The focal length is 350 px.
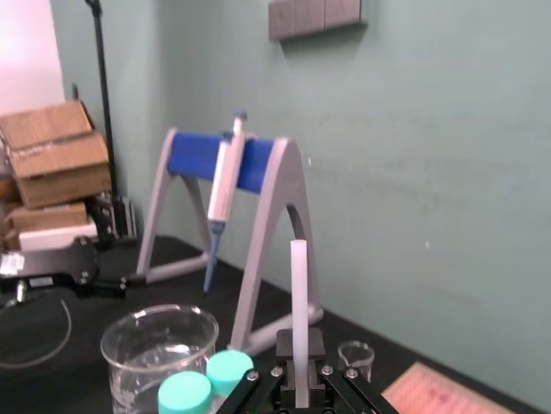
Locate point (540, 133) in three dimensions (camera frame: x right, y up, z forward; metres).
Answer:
(0.412, 0.115, 0.539)

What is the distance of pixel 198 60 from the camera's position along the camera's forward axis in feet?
3.764

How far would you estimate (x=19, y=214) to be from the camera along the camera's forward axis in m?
1.557

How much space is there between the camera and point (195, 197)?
2.182 feet

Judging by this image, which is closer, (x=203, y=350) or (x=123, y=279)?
(x=203, y=350)

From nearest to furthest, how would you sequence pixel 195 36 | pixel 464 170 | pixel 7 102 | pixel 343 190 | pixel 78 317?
pixel 78 317, pixel 464 170, pixel 343 190, pixel 195 36, pixel 7 102

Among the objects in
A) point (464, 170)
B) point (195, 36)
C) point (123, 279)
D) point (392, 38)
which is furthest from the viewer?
point (195, 36)

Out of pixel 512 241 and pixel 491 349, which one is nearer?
pixel 512 241

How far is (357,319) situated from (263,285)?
13.15 inches

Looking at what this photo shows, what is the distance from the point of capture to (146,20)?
1.348 m

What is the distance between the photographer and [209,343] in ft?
0.921

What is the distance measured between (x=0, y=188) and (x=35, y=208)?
0.386m

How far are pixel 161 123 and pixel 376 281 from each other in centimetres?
104.0

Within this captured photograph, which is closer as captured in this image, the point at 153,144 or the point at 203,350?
the point at 203,350

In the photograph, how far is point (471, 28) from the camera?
585 millimetres

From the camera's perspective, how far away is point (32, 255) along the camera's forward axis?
399mm

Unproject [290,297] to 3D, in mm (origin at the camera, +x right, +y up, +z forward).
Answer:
(25, -156, 596)

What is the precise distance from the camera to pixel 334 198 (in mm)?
839

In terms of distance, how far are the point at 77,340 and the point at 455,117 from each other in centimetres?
69.7

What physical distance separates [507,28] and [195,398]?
2.187ft

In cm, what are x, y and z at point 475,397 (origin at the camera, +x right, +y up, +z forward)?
(18.5, -17.6, 31.5)

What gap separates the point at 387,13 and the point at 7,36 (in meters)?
2.401

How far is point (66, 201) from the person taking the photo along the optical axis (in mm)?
1723
